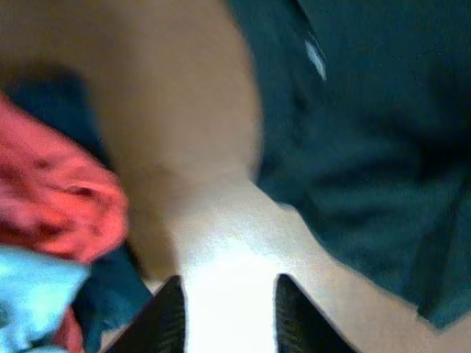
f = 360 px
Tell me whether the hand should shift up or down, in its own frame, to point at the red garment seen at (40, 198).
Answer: down
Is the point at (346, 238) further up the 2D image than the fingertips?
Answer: yes
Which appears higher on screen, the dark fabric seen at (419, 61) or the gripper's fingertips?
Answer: the dark fabric seen at (419, 61)
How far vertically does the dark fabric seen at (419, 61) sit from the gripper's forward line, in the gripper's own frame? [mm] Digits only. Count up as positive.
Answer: +41
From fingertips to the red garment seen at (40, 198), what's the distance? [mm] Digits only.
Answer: 209
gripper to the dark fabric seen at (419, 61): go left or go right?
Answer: right
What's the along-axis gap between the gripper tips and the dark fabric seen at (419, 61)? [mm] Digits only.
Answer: 119
